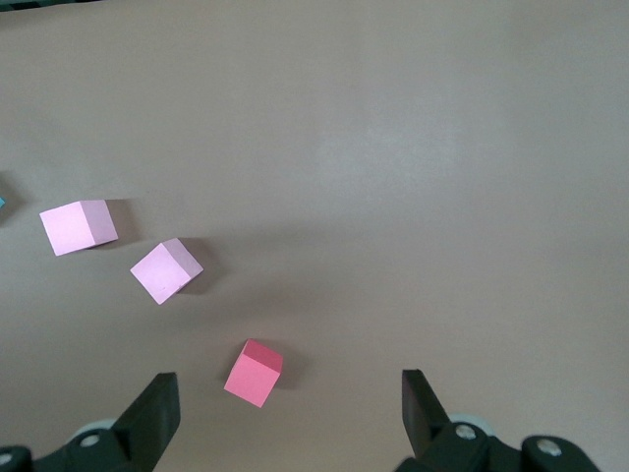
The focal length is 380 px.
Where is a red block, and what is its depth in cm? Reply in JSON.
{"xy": [253, 374], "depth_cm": 52.9}
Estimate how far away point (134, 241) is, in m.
0.572
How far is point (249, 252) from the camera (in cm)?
57.0
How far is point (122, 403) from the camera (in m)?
0.599
